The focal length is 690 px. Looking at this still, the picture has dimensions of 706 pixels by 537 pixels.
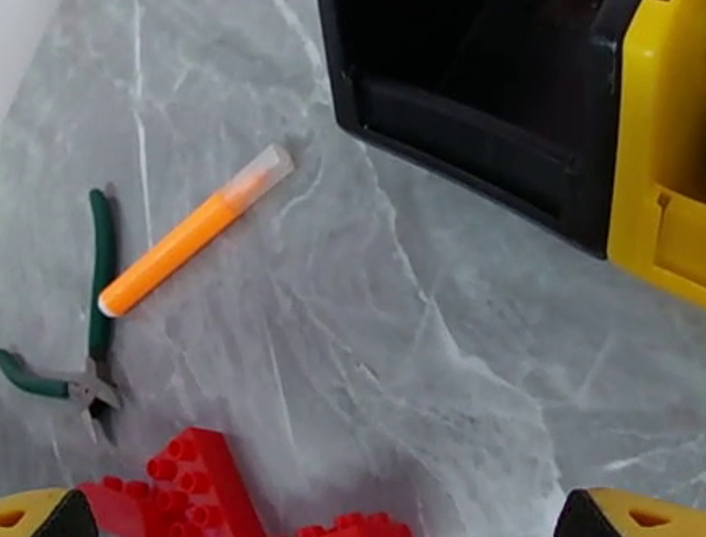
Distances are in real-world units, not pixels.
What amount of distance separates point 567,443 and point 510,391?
0.090 feet

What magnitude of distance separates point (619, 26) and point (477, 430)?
0.446 feet

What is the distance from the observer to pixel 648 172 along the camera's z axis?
0.156 metres

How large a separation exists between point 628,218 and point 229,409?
189 mm

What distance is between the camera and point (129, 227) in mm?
376

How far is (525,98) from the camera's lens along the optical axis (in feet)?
0.807

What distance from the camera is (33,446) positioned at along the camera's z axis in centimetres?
37.3

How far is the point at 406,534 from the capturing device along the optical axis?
0.220m

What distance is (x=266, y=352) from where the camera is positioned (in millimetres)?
287

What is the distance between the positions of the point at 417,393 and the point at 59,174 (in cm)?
33.1

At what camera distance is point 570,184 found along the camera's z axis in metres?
0.180

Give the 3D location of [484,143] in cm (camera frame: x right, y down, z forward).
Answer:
(4.0, -3.7, 20.5)

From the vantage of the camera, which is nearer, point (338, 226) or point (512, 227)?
point (512, 227)

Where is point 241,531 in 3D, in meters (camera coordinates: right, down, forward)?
(-0.042, 0.103, 0.249)

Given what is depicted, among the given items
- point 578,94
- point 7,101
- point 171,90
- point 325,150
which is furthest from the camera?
point 7,101

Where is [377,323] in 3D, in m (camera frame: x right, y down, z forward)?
(0.009, 0.021, 0.259)

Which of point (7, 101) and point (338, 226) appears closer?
point (338, 226)

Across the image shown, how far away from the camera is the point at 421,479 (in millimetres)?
229

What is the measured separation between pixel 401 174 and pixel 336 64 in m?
0.056

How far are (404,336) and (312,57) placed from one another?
153mm

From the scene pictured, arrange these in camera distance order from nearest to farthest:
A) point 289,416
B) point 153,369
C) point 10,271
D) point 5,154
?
point 289,416
point 153,369
point 10,271
point 5,154

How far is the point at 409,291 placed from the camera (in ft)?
0.837

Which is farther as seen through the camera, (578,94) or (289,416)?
(289,416)
